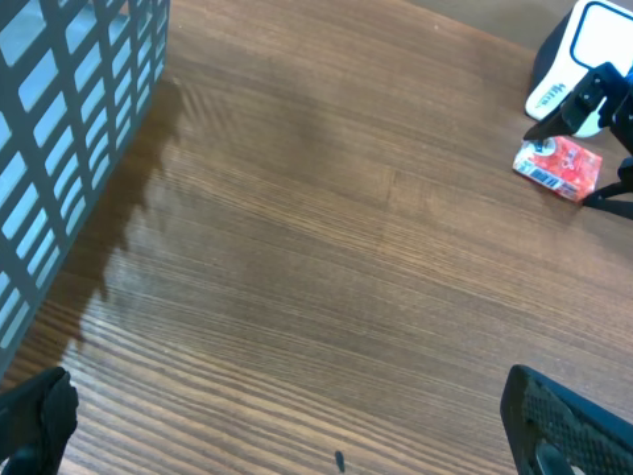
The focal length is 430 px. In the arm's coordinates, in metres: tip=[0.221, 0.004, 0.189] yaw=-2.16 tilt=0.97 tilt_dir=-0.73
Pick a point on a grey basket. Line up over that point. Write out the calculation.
Grey basket: pixel (12, 81)
Going straight down, the gripper lands at: (221, 440)
Error right in the image ≈ -0.094 m
Error up in the image ≈ 0.103 m
Image right, in the arm's axes = (cos(yaw), sin(yaw)) = (cos(-2.16), sin(-2.16)) = (-0.556, -0.831)
Image up, in the arm's axes = (-sin(yaw), cos(yaw)) = (0.831, -0.556)
Move = error right · image right + error up · image up = -0.094 · (-0.556, -0.831) + 0.103 · (0.831, -0.556) = (0.138, 0.021) m
Goal = tip + move = (0.221, 0.004) + (0.138, 0.021) = (0.359, 0.025) m
Distance to move = √(0.138² + 0.021²) = 0.140 m
Lined up already (within 0.02 m)? 0.140 ≥ 0.02, so no
